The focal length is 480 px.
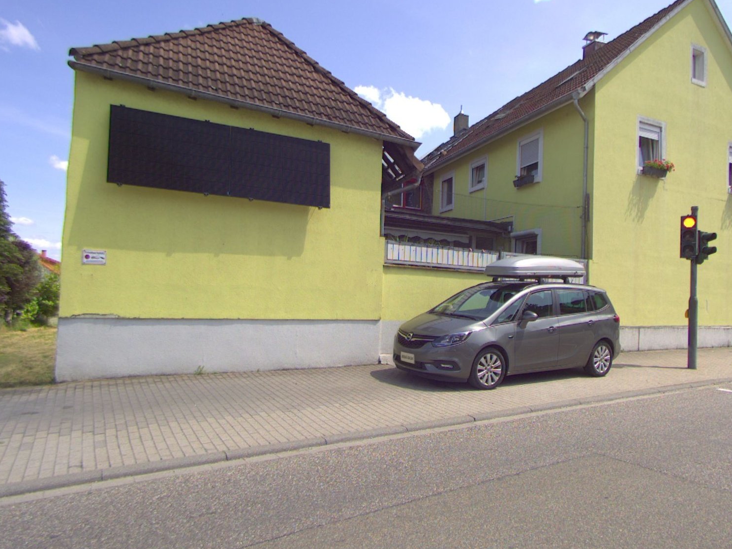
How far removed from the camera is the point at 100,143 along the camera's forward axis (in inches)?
284

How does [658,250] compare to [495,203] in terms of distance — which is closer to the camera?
[658,250]

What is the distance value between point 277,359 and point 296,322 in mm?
698

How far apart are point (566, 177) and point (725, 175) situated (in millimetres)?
6469

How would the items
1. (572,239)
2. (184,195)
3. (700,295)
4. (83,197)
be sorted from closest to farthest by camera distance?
(83,197) → (184,195) → (572,239) → (700,295)

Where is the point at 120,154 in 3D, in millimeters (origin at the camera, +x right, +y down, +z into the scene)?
(-3591, -1684, 7158)

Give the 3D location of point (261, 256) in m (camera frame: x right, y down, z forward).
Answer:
(-1.76, -0.29, 8.20)

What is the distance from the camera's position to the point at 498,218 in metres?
15.3

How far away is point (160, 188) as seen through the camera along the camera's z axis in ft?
24.8

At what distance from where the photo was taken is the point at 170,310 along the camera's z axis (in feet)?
24.9

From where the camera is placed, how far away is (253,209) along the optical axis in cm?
818

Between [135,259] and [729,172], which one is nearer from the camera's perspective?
[135,259]

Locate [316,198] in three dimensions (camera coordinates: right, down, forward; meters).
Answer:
(-0.88, -1.27, 8.53)

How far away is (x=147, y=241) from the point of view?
7.46m

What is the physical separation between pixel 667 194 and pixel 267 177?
11009mm

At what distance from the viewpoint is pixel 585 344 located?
28.0ft

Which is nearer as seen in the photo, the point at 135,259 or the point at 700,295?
the point at 135,259

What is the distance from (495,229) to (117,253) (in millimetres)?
11365

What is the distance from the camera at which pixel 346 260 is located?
8.85m

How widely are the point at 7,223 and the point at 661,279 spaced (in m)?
37.8

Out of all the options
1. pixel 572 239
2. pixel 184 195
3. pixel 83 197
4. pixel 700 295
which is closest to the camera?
pixel 83 197

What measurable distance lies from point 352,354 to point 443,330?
2217mm

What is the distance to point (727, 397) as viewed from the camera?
7078 millimetres
